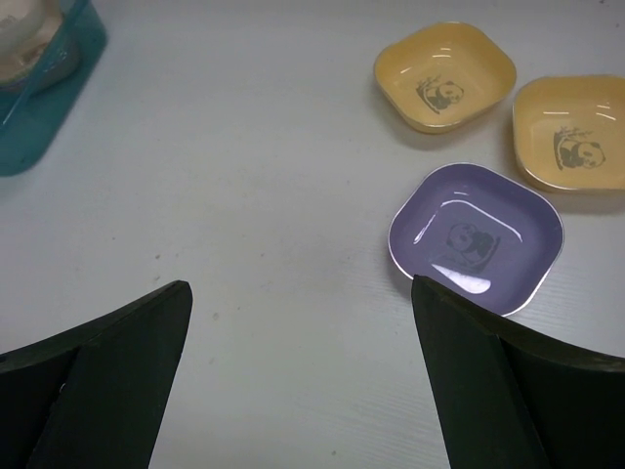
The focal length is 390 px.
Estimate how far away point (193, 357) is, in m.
0.40
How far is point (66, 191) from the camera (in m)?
0.52
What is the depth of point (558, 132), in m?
0.43
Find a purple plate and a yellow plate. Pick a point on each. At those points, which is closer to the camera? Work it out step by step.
Purple plate: at (474, 232), depth: about 40.0 cm
Yellow plate: at (443, 73), depth: about 48.5 cm
Comparison: 40.0 < 48.5
Answer: purple plate
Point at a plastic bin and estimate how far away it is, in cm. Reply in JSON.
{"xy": [35, 105], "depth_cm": 51.4}
